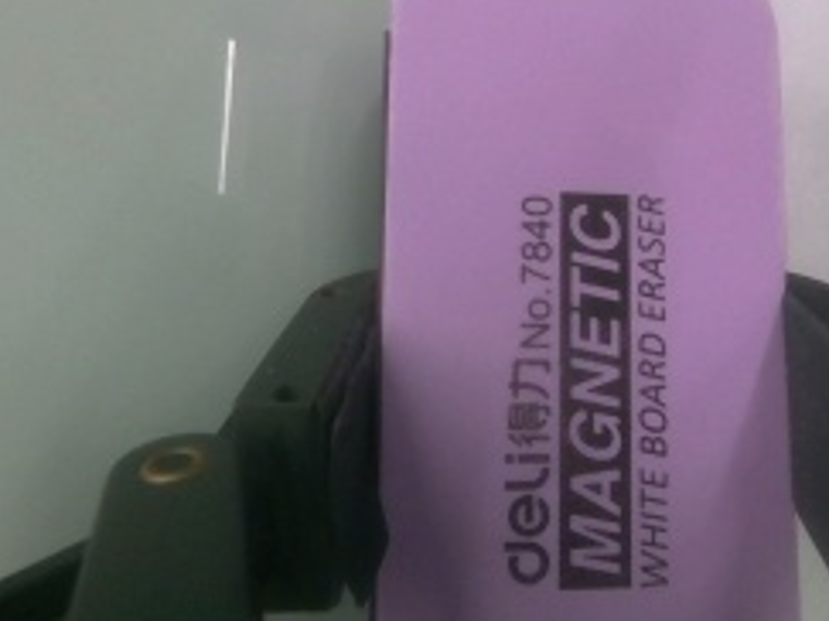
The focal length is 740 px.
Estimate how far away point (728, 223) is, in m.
0.082
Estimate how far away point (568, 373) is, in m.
0.078
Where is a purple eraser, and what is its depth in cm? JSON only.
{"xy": [588, 568], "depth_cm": 7.6}
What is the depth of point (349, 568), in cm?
6.9
